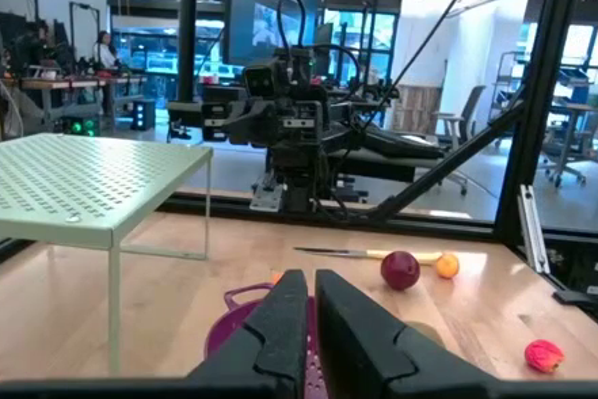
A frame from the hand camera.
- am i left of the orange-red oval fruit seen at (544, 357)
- yes
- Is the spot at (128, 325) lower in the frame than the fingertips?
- yes
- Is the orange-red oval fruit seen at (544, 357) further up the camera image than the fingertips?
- no
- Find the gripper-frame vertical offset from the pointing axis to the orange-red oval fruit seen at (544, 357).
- down by 8.5 inches
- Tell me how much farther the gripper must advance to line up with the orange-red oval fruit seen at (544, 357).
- 9.4 inches
